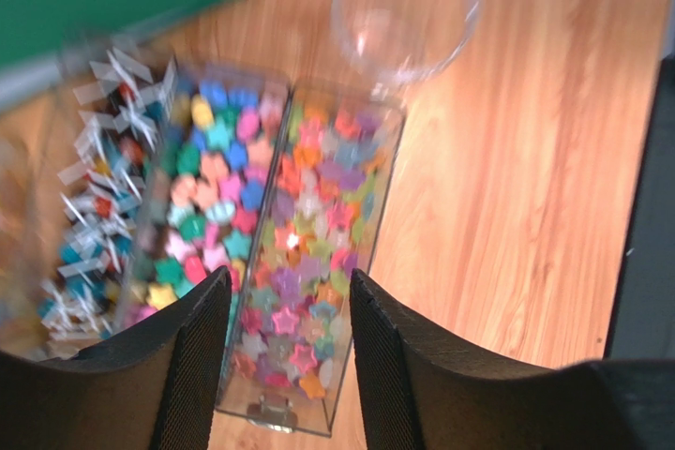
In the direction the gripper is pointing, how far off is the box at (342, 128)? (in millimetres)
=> I'd say 186 mm.
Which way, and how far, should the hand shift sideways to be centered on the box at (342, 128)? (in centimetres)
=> Looks like 3.9 cm right.
